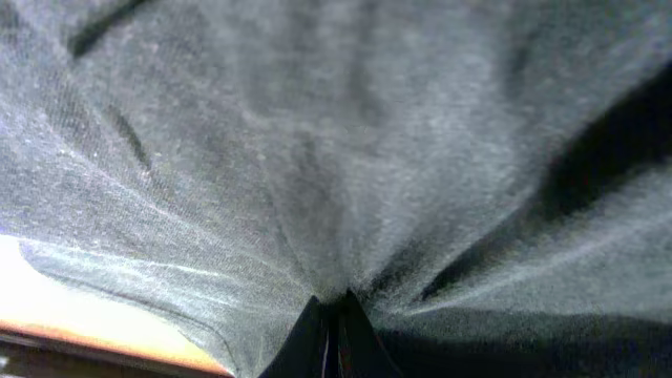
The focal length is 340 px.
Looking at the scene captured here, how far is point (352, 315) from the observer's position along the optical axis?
7.8cm

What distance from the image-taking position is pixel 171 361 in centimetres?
22.7

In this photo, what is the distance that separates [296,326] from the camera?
0.240 ft

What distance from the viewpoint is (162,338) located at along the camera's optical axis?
19.7 centimetres

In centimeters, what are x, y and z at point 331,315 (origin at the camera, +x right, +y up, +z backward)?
(-0.1, -3.6, -9.8)

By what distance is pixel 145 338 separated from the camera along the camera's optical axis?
0.203m

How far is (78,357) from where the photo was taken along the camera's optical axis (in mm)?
239

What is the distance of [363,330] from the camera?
71 millimetres

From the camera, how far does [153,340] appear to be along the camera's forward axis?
0.203m

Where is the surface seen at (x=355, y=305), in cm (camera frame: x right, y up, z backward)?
(0.5, -2.8, -8.4)

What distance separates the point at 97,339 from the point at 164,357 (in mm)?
45

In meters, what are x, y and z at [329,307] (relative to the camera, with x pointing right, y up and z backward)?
(-0.002, -0.035, -0.102)

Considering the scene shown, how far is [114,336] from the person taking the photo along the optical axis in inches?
8.23
